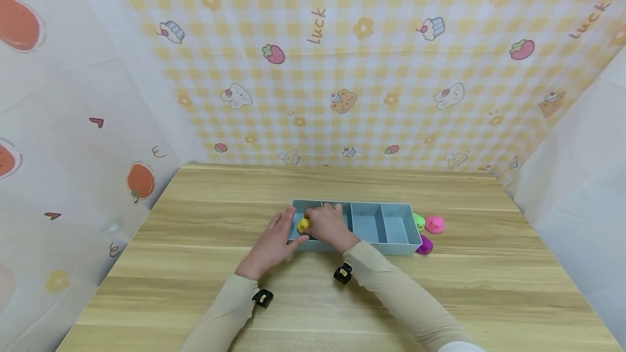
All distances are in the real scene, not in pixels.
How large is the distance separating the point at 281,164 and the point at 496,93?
0.59 m

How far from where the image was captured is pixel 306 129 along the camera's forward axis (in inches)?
24.38

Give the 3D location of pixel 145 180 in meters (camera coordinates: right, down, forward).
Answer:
(-0.456, 0.013, 0.606)

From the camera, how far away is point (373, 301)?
458 mm

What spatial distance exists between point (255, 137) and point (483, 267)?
664 mm

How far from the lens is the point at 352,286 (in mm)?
475

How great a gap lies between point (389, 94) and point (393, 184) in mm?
285

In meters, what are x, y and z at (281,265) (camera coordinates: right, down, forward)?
(-0.076, 0.216, 0.495)

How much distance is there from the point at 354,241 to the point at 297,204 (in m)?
0.22

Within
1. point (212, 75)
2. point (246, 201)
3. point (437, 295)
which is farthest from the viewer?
point (246, 201)

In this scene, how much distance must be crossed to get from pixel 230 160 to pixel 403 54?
1.861 ft

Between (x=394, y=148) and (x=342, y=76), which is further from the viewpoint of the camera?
(x=394, y=148)

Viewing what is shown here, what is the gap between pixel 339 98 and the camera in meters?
0.55

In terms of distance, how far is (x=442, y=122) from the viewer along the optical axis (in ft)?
1.95

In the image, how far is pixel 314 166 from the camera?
0.73m

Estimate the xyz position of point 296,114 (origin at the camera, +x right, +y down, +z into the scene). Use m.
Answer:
(-0.052, -0.175, 0.582)

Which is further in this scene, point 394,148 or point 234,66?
point 394,148

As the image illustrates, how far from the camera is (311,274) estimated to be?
1.612ft

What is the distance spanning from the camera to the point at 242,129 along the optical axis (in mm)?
628

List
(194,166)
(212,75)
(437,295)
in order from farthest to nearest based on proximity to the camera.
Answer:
(194,166)
(212,75)
(437,295)

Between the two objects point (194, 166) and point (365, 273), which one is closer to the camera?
point (365, 273)

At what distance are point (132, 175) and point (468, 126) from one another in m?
0.87

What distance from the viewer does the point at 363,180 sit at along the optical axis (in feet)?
2.27
